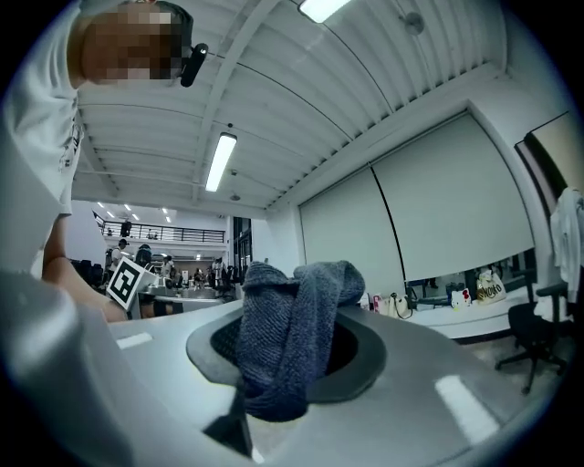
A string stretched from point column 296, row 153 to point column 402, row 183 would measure 5.5 feet.
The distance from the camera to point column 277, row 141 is 5.9 feet.
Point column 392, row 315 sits 4.3 feet from the camera.
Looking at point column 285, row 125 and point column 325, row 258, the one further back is point column 325, row 258.
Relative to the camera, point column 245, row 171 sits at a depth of 7.7 feet.
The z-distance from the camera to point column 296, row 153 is 6.9 feet.
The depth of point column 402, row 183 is 5.1 feet.
